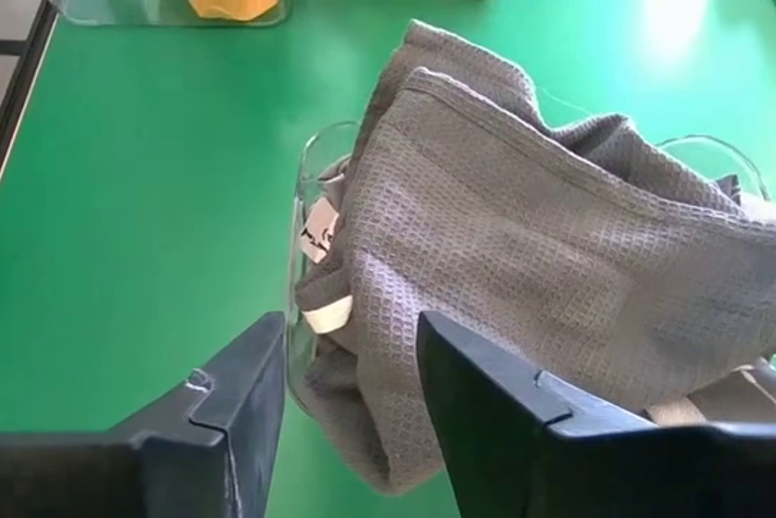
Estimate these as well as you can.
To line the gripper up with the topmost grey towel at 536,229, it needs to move 92 mm to the right.
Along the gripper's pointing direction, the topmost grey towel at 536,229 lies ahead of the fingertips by 116 mm.
